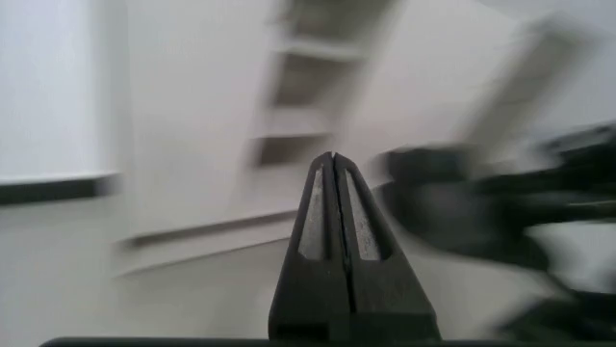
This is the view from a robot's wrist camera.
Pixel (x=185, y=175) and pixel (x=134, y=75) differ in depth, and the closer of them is pixel (x=134, y=75).
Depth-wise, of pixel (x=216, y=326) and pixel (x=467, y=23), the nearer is pixel (x=467, y=23).
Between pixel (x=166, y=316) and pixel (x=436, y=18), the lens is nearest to pixel (x=436, y=18).
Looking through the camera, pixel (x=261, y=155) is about 24.1 inches away.
